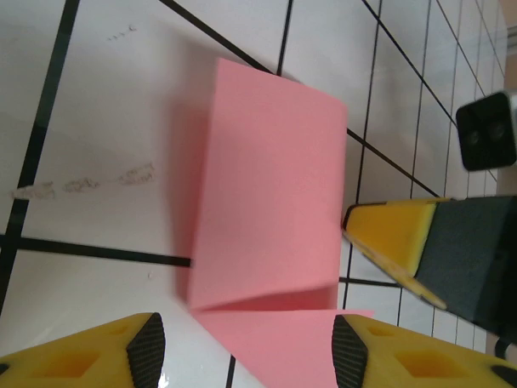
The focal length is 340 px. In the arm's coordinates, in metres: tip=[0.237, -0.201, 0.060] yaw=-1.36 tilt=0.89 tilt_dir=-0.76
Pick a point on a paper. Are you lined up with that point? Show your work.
Paper: at (266, 259)
Spot straight below the gripper: (152, 294)
Error right in the picture ≈ 0.054 m
Error up in the picture ≈ 0.009 m
Picture right, in the arm's axes = (cos(yaw), sin(yaw)) = (cos(-1.36), sin(-1.36)) = (0.209, -0.978)
Picture up, in the arm's axes = (-sin(yaw), cos(yaw)) = (0.978, 0.209)
Move = error right * picture right + error up * picture up = 0.054 * (0.209, -0.978) + 0.009 * (0.978, 0.209) = (0.020, -0.051) m
Target = tip + move = (0.237, -0.201) + (0.020, -0.051) = (0.257, -0.252) m
Distance to move = sqrt(0.020^2 + (-0.051)^2) = 0.055 m
Lined up (within 0.02 m)? 0.055 >= 0.02, so no
